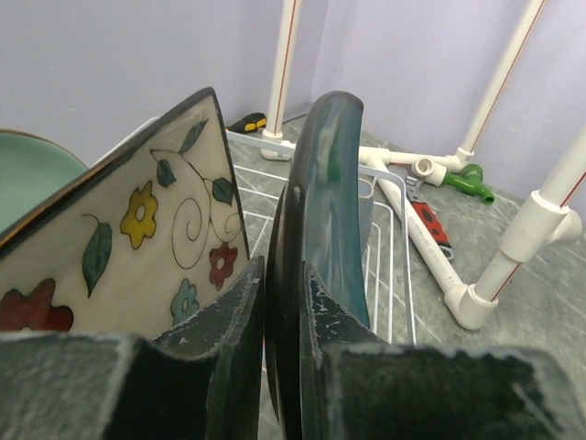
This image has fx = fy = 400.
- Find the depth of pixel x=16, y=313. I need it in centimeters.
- 13.4 cm
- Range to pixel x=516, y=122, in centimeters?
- 70.4 cm
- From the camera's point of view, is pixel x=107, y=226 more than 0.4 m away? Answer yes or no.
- No
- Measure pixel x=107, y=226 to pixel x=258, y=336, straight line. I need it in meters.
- 0.109 m
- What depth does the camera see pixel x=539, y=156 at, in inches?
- 27.7 in
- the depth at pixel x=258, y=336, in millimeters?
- 103 mm
